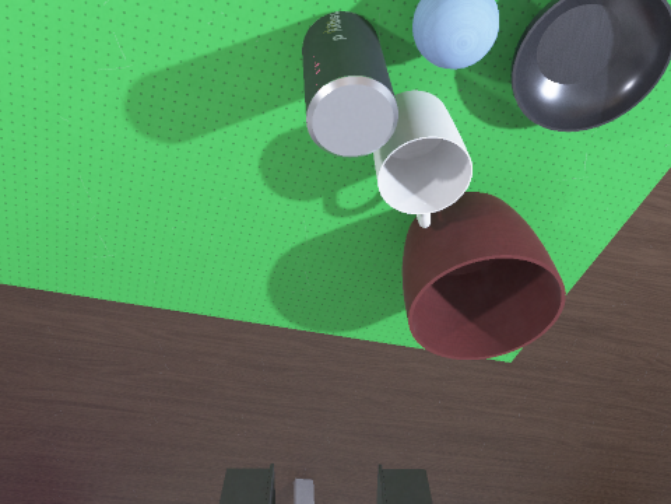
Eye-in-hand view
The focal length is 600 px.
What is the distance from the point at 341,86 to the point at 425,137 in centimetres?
10.6

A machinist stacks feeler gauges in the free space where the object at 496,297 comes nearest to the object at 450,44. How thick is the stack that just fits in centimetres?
15.1

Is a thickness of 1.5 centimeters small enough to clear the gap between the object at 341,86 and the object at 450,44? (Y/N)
Y

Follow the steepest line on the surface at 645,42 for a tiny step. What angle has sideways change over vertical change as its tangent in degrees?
51

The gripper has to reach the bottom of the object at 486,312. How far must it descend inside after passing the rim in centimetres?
10.9

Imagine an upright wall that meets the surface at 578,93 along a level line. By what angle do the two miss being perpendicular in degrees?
30

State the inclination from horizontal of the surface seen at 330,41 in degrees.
90

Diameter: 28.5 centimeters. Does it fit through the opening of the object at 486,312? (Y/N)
N

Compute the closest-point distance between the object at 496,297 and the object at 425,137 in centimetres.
1.2

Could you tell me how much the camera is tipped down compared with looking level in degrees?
47

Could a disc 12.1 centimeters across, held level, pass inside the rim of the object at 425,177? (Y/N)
N

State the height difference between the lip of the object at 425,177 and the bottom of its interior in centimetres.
8.1

